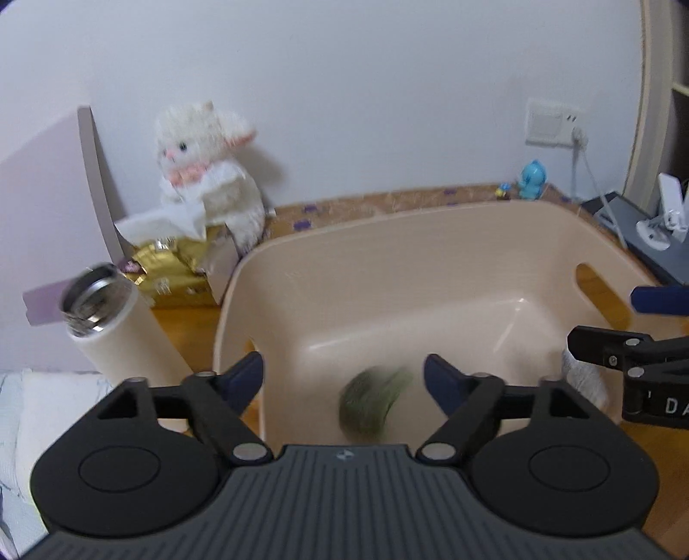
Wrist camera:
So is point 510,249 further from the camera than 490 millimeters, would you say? nope
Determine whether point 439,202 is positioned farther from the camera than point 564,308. yep
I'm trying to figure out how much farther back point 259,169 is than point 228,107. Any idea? about 77 millimeters
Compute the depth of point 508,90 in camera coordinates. about 441 millimeters
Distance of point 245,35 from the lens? about 351 millimeters
